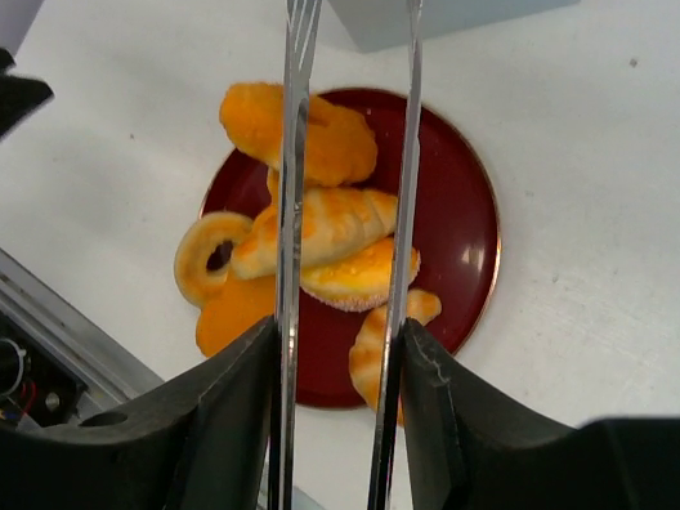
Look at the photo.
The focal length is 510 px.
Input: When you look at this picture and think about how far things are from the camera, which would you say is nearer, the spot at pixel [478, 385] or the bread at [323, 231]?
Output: Of the spot at pixel [478, 385] and the bread at [323, 231], nearest the camera position is the spot at pixel [478, 385].
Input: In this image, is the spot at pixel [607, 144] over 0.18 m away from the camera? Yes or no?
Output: yes
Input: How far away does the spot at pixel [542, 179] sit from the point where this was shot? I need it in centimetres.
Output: From the lens, the spot at pixel [542, 179] is about 43.7 cm away.
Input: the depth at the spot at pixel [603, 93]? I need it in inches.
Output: From the lens, the spot at pixel [603, 93] is about 16.9 in away.
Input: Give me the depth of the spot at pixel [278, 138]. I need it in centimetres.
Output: Measured from the camera, the spot at pixel [278, 138] is 38.9 cm away.
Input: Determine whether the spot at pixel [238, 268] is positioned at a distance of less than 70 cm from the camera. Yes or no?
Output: yes
